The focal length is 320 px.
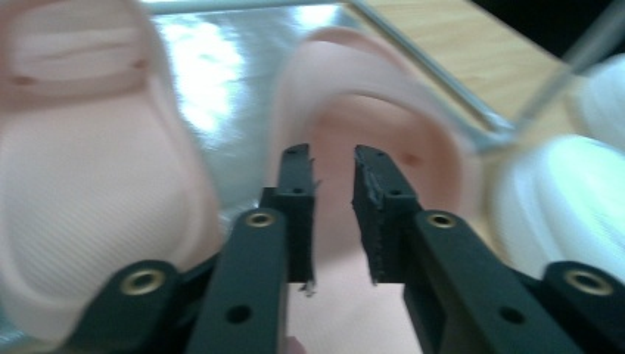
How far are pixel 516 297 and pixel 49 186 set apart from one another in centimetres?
17.3

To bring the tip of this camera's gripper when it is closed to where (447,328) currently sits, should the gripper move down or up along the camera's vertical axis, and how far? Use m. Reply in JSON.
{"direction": "down", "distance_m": 0.026}

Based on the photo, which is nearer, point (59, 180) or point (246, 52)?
point (59, 180)

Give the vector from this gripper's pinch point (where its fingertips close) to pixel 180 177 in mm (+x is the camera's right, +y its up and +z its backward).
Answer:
(-74, 2, -44)

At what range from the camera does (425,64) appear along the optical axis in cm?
33.7

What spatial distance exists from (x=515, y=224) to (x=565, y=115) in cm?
22.0

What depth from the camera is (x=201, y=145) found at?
21.3 cm

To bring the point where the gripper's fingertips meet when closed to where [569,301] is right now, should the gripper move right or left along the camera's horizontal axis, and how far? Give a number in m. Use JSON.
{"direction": "right", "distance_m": 0.036}

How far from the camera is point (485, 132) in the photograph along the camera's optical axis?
27.8 cm

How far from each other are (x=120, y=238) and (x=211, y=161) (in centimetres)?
8.5

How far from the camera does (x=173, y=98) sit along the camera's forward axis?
19.0cm

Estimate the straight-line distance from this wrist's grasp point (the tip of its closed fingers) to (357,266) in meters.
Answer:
0.09

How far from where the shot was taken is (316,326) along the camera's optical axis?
15.8cm

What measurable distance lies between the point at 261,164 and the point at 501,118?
0.24 m

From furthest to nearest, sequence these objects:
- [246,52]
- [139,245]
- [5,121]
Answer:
1. [246,52]
2. [5,121]
3. [139,245]

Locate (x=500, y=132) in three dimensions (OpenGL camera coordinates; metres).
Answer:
(0.173, 0.042, -0.293)

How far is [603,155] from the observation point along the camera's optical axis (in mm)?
193

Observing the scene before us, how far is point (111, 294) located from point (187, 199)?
9.4 centimetres

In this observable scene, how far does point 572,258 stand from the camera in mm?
161

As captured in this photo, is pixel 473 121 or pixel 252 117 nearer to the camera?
pixel 252 117

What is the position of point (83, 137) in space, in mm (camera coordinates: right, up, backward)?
(-116, 20, -161)

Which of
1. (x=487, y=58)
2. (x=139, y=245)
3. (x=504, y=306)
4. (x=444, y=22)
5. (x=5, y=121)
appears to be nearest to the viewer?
(x=504, y=306)

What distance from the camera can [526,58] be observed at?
1.343 ft

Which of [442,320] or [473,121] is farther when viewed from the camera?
[473,121]

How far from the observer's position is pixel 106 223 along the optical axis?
132mm

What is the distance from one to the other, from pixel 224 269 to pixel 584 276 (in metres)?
0.07

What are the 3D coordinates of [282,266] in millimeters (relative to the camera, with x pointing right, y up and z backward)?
(-6, -17, -62)
